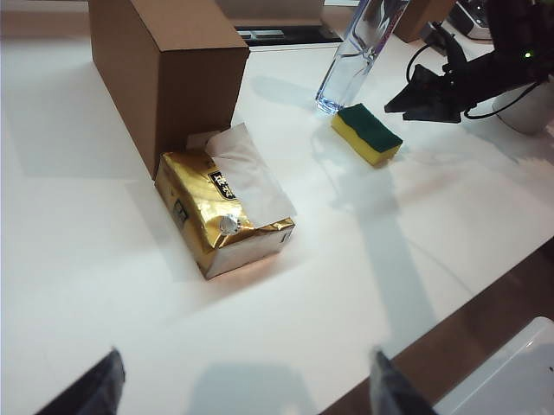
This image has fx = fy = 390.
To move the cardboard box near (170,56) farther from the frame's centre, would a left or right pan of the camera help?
right

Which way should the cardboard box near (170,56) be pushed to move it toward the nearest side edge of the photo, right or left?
left

